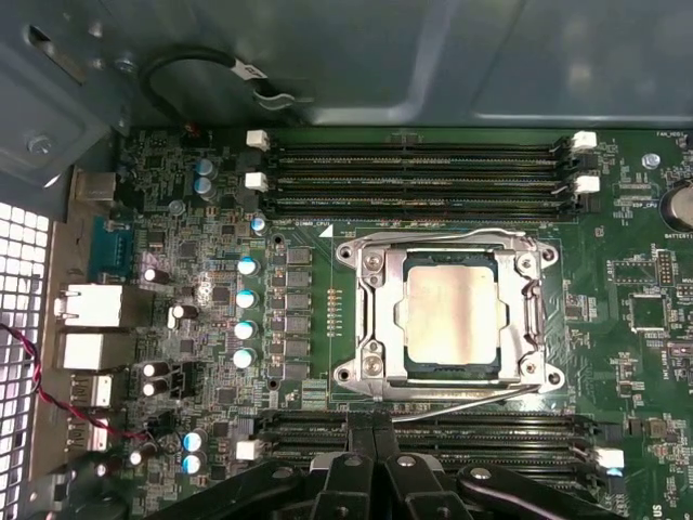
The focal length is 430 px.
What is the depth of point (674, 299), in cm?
19.6
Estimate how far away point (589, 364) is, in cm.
19.2
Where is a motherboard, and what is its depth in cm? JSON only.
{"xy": [332, 271], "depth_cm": 20.0}
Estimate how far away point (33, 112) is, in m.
0.132
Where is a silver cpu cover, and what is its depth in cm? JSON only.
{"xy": [448, 314], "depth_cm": 18.8}
